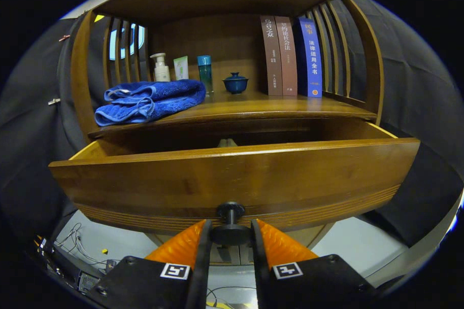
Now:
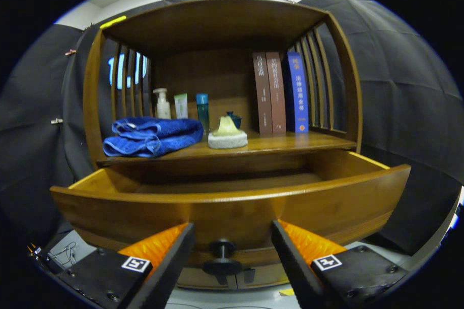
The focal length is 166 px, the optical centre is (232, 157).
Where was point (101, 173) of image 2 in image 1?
[95, 145]
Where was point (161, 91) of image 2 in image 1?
[158, 55]
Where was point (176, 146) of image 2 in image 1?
[174, 108]
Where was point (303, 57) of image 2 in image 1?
[316, 25]
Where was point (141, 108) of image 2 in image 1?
[138, 77]
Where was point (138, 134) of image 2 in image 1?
[131, 99]
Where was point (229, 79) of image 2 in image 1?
[234, 42]
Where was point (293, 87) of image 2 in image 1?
[306, 51]
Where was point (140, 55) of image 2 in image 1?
[135, 24]
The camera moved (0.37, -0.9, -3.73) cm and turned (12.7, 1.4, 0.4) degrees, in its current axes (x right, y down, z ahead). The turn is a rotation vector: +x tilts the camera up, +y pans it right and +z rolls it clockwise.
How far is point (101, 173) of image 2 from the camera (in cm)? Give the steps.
In image 1: (95, 145)
Lens distortion: too large to triangulate
Depth ~ 25.1 cm
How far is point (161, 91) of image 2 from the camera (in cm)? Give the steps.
In image 1: (158, 55)
Lens distortion: too large to triangulate
Depth ~ 45.4 cm
